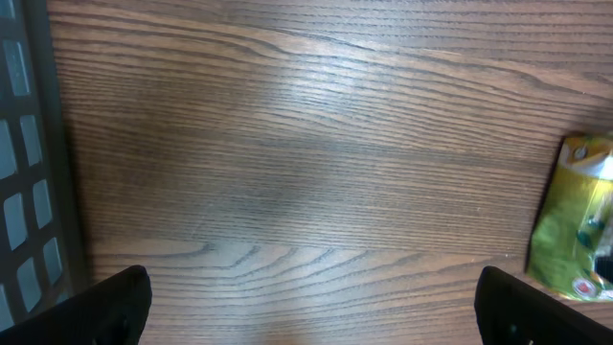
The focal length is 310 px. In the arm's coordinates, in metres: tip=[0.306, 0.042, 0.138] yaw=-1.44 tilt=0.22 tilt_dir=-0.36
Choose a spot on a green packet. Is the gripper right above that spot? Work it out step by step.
Green packet: at (571, 242)
Where the gripper would land: (286, 166)
Offset right in the picture ≈ 0.236 m
Offset up in the picture ≈ -0.064 m
Picture right, in the arm's axes = (cos(yaw), sin(yaw)) = (cos(-1.44), sin(-1.44)) = (0.130, -0.991)
Picture up, in the arm's axes = (-sin(yaw), cos(yaw)) = (0.991, 0.130)
Move = offset right × picture right + offset up × picture up = 0.236 × (0.130, -0.991) + (-0.064) × (0.991, 0.130) = (-0.033, -0.242) m
Target = tip + move = (0.306, 0.042) + (-0.033, -0.242) = (0.273, -0.200) m
Length of the move = √((-0.033)² + (-0.242)²) = 0.244 m
Lined up (within 0.02 m)? 0.244 ≥ 0.02, so no
